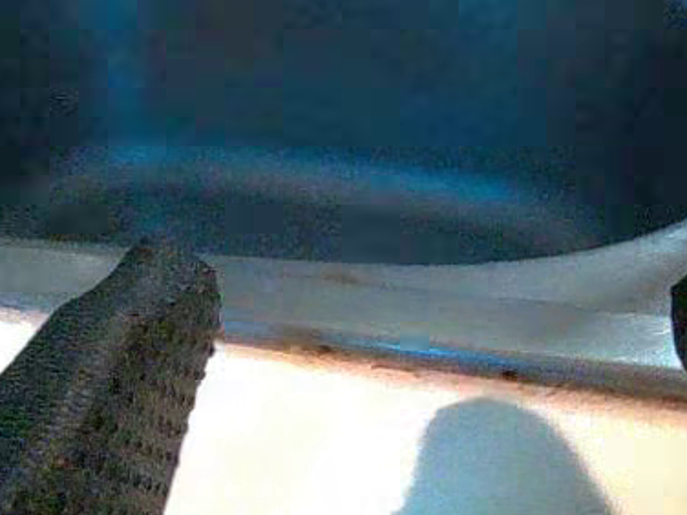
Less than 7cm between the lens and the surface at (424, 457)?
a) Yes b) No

b)

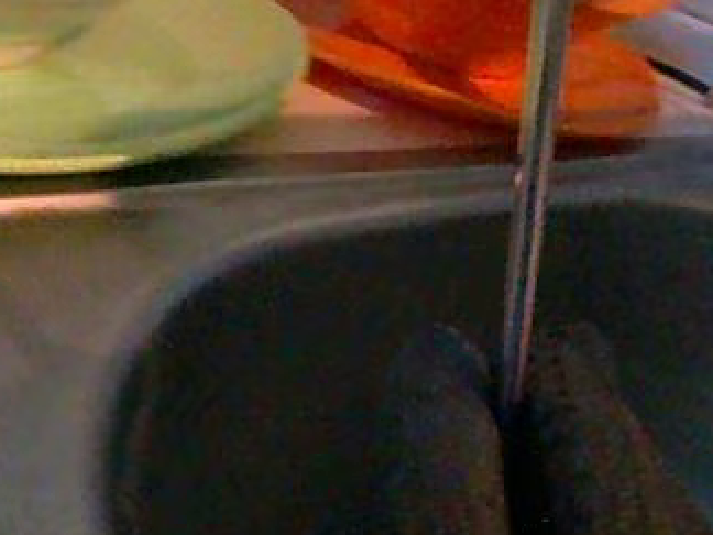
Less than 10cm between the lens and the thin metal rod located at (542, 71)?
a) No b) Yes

b)

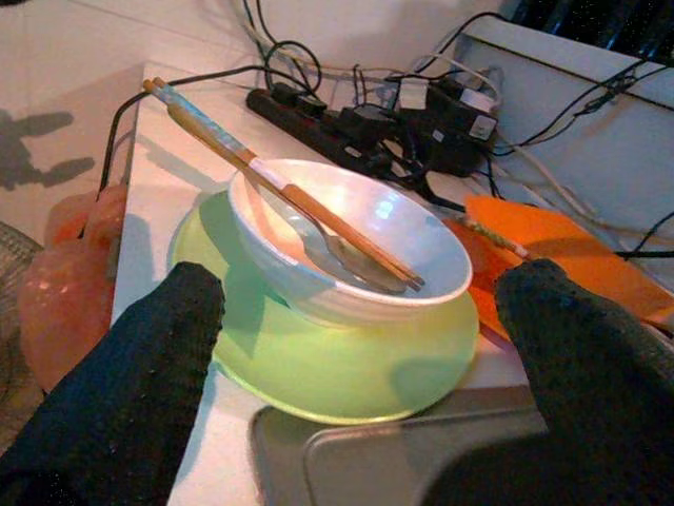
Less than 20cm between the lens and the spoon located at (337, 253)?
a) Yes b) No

b)

